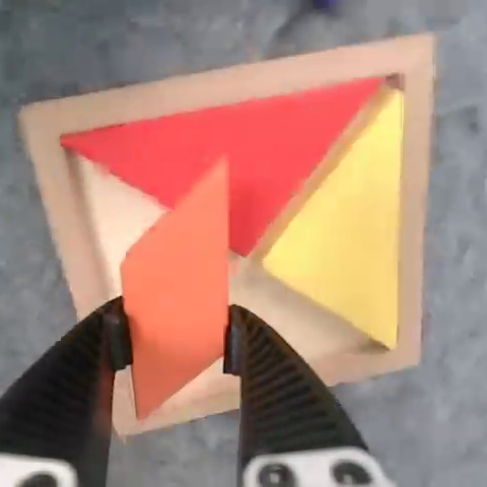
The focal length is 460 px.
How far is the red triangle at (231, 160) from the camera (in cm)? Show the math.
Physical size ≈ 4.9 cm
Edges: (221, 106), (248, 252)
Size in the image = sqrt((248 - 221)^2 + (252 - 106)^2) = 148 px
Distance = focal length * physical size / size in the image = 460 * 4.9 / 148 = 15.2 cm
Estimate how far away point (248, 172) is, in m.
0.145
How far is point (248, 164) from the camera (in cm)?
14.4
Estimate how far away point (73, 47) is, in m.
0.127
